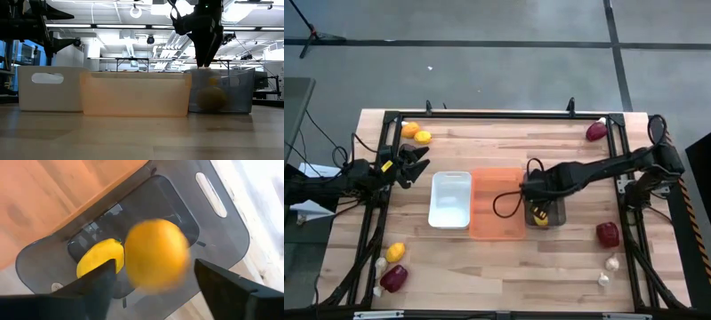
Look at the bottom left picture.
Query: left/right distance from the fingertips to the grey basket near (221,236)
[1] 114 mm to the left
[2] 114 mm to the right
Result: [2]
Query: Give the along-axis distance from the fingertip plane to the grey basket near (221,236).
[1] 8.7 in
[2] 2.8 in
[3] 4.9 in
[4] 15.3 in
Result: [3]
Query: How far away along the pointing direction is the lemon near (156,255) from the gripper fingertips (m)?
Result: 0.016 m
